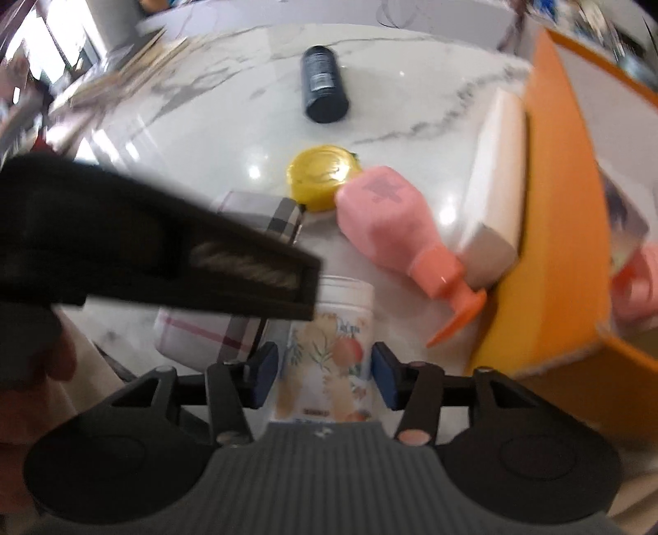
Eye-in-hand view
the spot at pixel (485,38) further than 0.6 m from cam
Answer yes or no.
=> yes
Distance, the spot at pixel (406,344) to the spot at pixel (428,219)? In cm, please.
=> around 6.9 cm
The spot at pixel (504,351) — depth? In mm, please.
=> around 109 mm
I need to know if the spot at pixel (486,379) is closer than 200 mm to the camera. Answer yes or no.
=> yes
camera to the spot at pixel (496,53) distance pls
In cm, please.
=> around 32.3 cm
